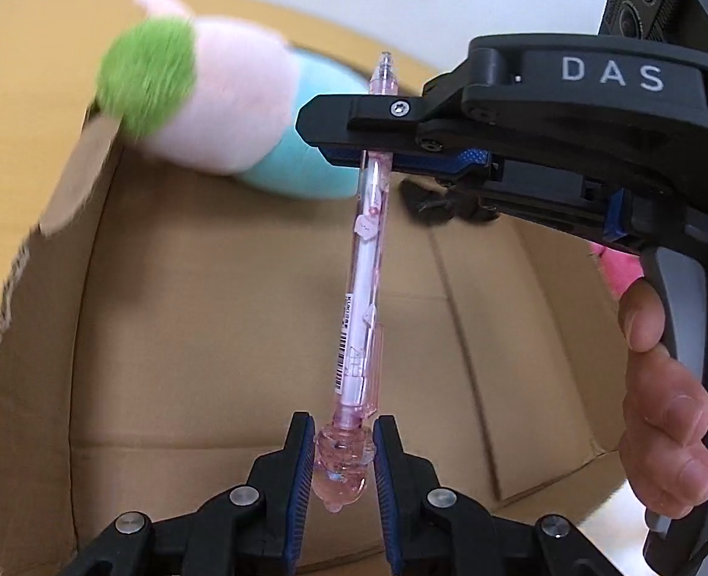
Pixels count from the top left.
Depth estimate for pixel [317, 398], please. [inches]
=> About 7.9 inches
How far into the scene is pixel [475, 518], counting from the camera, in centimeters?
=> About 6.3 centimeters
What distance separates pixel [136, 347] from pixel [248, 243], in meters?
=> About 0.099 meters
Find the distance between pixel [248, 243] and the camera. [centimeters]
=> About 23.5 centimeters
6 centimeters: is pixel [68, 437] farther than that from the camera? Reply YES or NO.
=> YES
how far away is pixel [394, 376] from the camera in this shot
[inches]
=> About 9.2 inches
